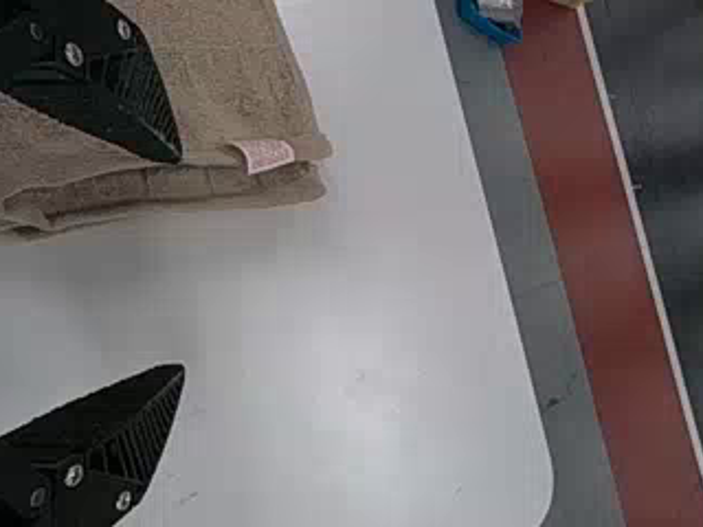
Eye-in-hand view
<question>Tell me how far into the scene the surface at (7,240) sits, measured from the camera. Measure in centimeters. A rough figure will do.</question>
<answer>Roughly 20 cm from the viewpoint.</answer>
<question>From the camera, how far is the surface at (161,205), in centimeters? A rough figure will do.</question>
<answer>About 24 cm from the camera.</answer>
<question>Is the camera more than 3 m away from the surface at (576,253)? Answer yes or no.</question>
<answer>No.</answer>
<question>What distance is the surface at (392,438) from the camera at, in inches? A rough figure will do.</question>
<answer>About 11 in.</answer>
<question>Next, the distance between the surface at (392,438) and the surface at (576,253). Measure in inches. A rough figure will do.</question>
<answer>Looks like 78 in.</answer>
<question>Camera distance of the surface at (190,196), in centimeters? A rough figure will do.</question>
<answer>It's roughly 24 cm from the lens.</answer>
